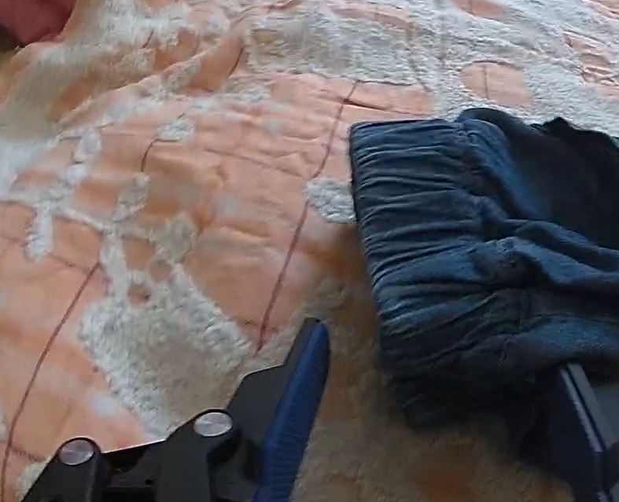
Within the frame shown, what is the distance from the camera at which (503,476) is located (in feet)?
0.44

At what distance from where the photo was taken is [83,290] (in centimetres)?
17.1

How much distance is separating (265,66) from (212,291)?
6.44 inches

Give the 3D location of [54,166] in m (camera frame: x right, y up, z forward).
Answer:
(-0.127, 0.037, 0.211)

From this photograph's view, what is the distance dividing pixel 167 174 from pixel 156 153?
0.053 feet

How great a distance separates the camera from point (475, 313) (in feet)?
0.42

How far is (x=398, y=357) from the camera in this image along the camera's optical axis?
135 millimetres

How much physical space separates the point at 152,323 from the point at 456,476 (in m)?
0.11

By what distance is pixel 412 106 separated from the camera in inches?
10.07

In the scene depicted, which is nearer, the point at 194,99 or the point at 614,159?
the point at 614,159

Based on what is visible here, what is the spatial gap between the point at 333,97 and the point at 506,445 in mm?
196

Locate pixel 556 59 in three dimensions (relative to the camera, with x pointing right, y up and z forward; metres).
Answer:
(0.174, 0.140, 0.296)

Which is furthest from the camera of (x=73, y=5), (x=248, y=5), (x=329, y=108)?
(x=248, y=5)

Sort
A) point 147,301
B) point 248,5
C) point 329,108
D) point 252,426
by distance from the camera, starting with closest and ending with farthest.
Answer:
point 252,426, point 147,301, point 329,108, point 248,5

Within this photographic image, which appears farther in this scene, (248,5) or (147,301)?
(248,5)

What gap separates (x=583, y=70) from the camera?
11.37 inches

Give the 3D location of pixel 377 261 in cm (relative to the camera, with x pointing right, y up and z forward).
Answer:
(2.1, -0.3, 15.0)

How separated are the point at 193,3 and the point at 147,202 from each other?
19.6 cm

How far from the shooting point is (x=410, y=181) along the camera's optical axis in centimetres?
16.4

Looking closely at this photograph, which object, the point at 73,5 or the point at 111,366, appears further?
the point at 73,5

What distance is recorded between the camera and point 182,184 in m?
0.20

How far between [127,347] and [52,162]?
0.11m

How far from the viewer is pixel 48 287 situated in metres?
0.17
